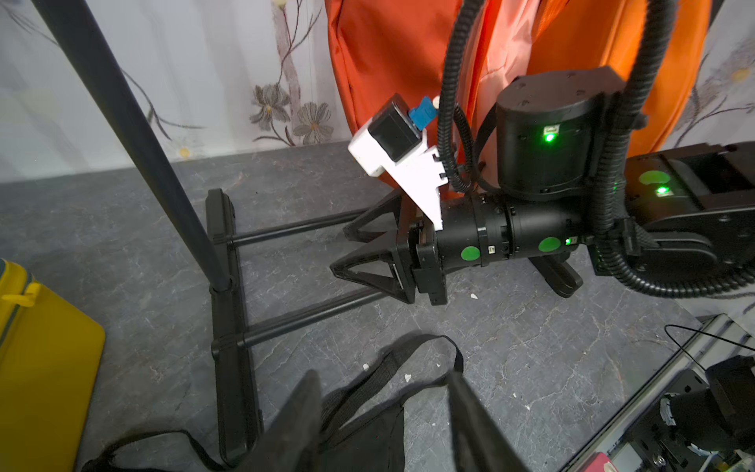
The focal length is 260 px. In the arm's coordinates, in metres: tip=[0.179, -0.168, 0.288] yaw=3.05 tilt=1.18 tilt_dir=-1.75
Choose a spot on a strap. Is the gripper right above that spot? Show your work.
Strap: pixel (342, 404)
Spot straight below the gripper: (337, 445)
Gap right in the picture ~ 0.002 m
Gap up in the picture ~ 0.037 m
Picture right, in the arm's axes = (cos(yaw), sin(yaw)) = (cos(3.05), sin(3.05)) = (-0.996, 0.091)
Picture up, in the arm's axes = (-sin(yaw), cos(yaw)) = (-0.091, -0.996)
Move = gap right * picture right + gap up * picture up = 0.002 * (-0.996, 0.091) + 0.037 * (-0.091, -0.996) = (-0.005, -0.037) m
Target = tip + move = (0.179, -0.168) + (-0.005, -0.037) = (0.174, -0.205) m
Length of the move = sqrt((-0.005)**2 + (-0.037)**2) = 0.037 m
Lined up (within 0.02 m)? 0.037 >= 0.02, so no
